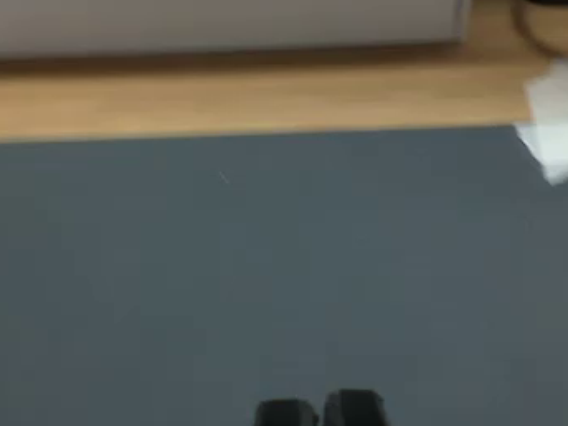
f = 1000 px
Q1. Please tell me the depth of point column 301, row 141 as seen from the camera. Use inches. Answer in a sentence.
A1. From the lens, point column 301, row 141 is about 20.9 inches away.

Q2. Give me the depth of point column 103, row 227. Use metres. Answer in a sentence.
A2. The camera is separated from point column 103, row 227 by 0.496 metres.

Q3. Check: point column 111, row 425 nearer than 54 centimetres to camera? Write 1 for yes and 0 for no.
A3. 1

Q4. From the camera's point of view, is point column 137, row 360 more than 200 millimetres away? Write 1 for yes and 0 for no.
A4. 1

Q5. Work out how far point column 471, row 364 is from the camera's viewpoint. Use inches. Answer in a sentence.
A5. The distance between the lens and point column 471, row 364 is 17.1 inches.

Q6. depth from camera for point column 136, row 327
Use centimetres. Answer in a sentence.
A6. Along the camera's viewing axis, point column 136, row 327 is 45.5 centimetres out.

